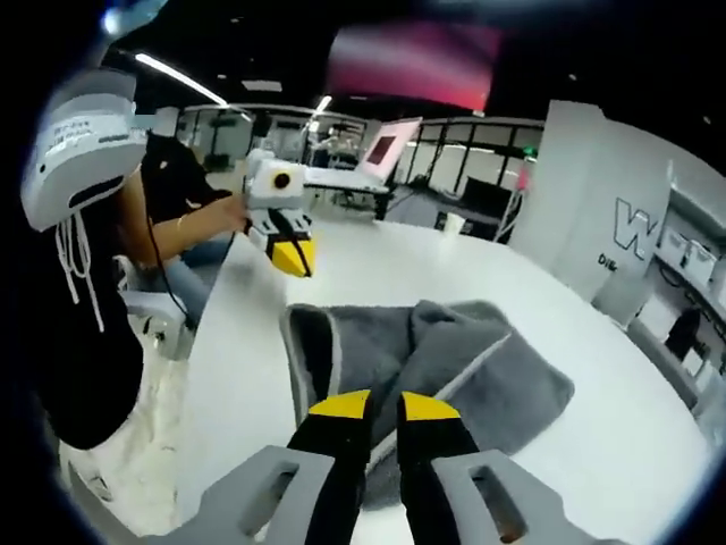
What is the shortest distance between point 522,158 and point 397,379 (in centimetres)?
400.2

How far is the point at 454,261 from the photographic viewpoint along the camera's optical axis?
0.641 metres

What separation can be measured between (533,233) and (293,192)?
275.6 centimetres

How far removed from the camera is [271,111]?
14.717 feet

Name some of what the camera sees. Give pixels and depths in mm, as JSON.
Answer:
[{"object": "laptop", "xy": [386, 150], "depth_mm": 705}]

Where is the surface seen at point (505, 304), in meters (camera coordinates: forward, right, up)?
(0.481, 0.287, -0.048)

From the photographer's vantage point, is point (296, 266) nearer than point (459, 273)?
Yes

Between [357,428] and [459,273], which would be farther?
[459,273]

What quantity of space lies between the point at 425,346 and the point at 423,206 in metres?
2.296

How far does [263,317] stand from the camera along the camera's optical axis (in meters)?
0.282

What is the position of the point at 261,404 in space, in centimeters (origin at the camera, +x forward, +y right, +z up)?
(17.9, -10.3, -10.9)

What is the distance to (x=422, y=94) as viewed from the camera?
52.6cm

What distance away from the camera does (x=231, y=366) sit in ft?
0.668

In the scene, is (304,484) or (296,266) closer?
(304,484)

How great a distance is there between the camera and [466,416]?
0.667 feet

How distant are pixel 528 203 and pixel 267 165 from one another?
2.876 m

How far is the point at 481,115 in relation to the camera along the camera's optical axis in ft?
1.622

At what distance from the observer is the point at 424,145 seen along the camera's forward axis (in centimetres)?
507.0
